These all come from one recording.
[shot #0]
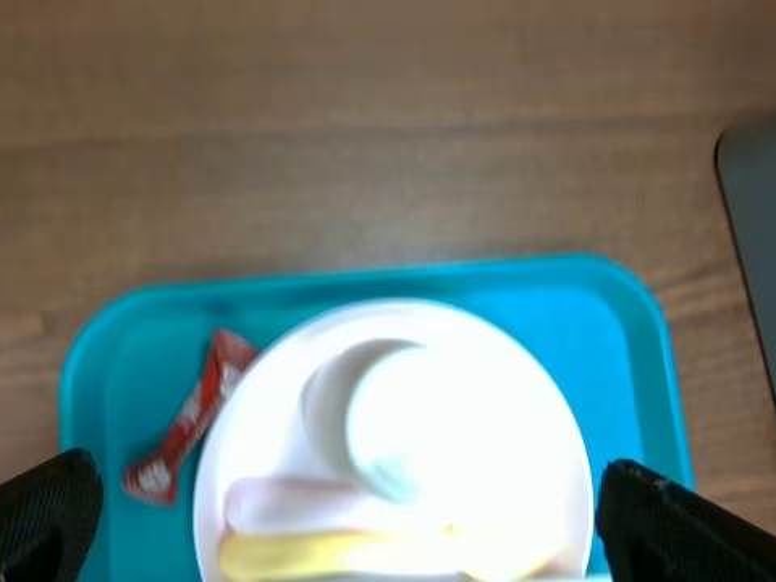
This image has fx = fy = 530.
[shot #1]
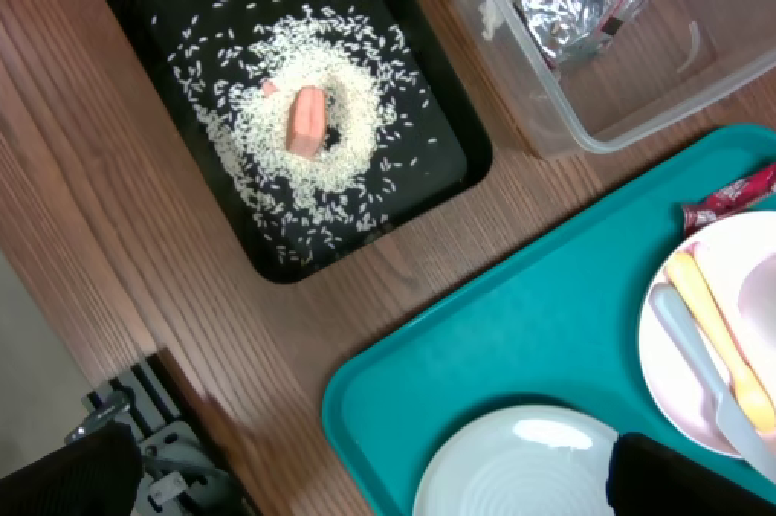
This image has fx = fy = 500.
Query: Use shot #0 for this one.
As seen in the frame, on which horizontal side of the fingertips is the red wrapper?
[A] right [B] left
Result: [B]
